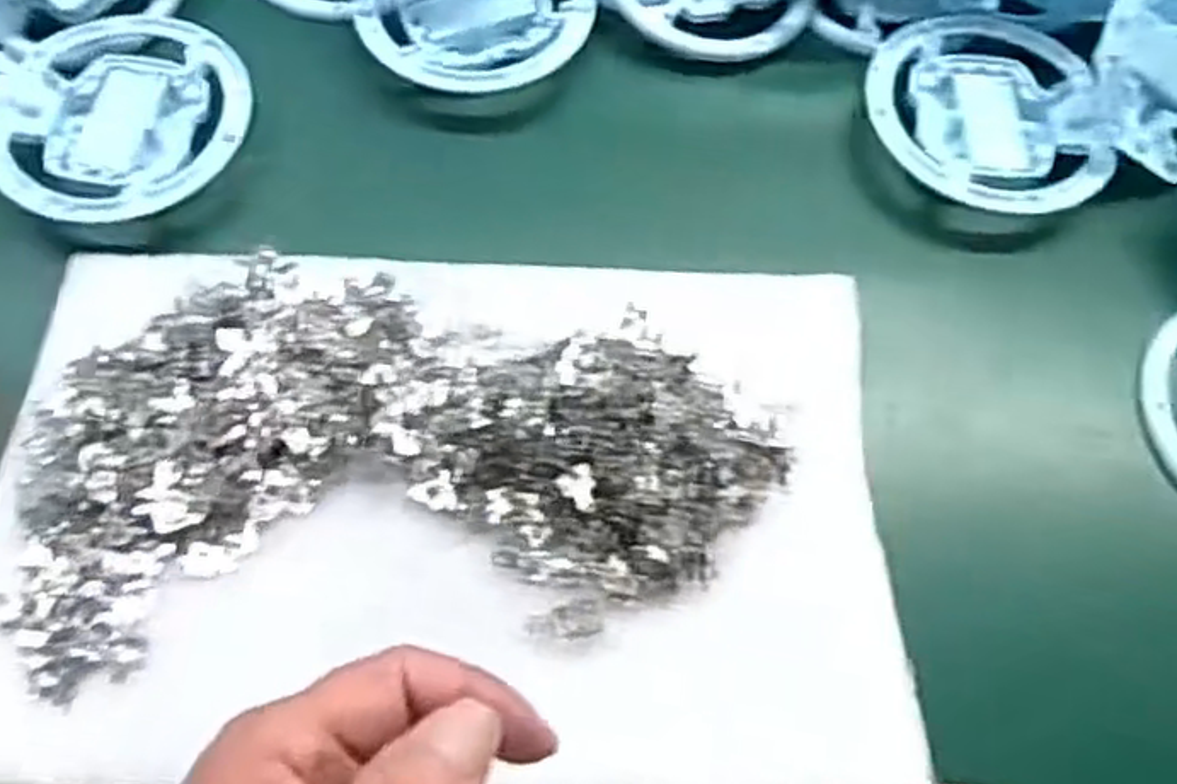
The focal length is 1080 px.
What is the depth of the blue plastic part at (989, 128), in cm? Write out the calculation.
Edges: (864, 112), (1101, 112)
Physical size ≈ 10.2 cm
Size in the image = 1101 - 864 = 237 px
Distance = focal length * physical size / size in the image = 1080 * 10.2 / 237 = 46.5 cm
